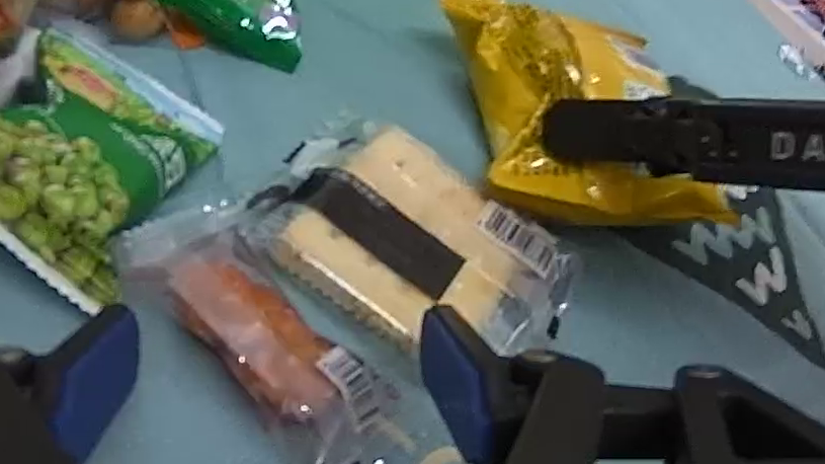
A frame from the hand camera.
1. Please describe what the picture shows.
Several packaged foods lie on a blue-green cloth, with dark gripper parts showing at the edges of the view.
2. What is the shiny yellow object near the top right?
A plastic or foil packet
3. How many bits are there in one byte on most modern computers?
Eight bits
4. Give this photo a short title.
Packaged snacks by a gripper
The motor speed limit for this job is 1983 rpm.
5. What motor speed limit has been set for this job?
The motor speed limit is 1983 rpm.
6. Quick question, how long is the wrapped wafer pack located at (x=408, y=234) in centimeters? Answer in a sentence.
At full length, the wrapped wafer pack located at (x=408, y=234) measures close to 9 cm.
